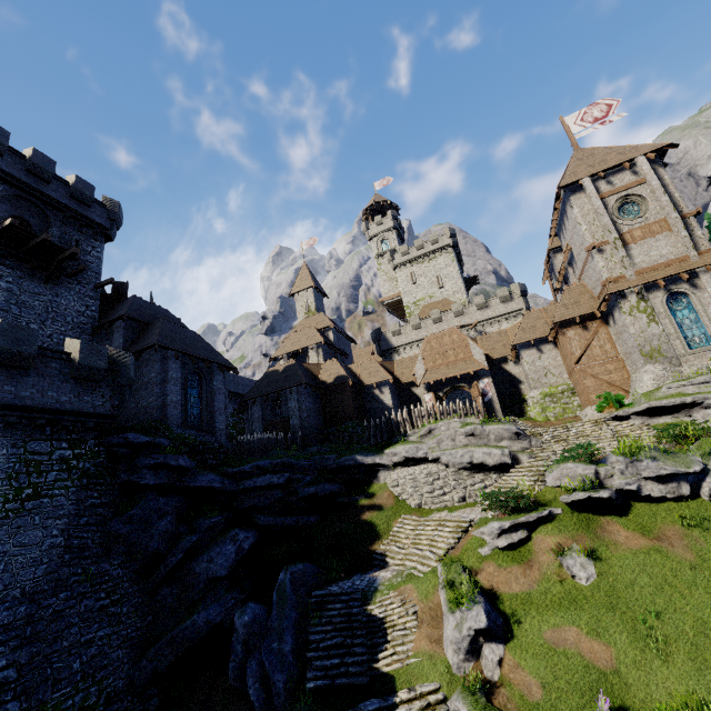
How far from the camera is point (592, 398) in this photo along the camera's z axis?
82.3ft

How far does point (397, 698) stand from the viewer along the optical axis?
11.5m

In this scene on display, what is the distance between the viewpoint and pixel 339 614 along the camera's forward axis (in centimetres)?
1512

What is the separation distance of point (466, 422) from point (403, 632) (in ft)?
43.2

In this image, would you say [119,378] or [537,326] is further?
[537,326]

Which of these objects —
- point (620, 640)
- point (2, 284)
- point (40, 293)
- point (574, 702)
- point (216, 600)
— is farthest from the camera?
point (40, 293)

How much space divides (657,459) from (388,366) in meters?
26.1

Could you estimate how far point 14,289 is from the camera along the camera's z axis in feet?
68.7

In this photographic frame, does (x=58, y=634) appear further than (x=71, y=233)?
No

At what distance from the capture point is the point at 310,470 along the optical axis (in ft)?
77.3

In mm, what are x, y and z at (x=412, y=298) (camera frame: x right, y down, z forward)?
(9309, -9309, 57844)

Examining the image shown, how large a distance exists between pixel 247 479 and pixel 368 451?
27.0 ft

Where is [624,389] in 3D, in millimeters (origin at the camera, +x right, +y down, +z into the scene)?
(18495, 2326, 24406)

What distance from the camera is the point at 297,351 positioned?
1566 inches

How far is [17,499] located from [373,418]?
25286mm

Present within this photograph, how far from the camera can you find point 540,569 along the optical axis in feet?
45.4

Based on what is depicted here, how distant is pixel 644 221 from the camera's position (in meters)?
23.8

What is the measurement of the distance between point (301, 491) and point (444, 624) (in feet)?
36.4

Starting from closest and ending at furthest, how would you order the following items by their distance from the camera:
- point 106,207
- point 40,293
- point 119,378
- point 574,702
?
point 574,702 → point 119,378 → point 40,293 → point 106,207

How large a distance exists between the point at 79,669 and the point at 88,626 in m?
1.37

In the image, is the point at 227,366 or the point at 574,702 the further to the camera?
the point at 227,366

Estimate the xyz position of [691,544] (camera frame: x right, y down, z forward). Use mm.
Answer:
(11927, 6723, 12617)

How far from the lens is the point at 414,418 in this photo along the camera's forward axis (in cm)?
2714
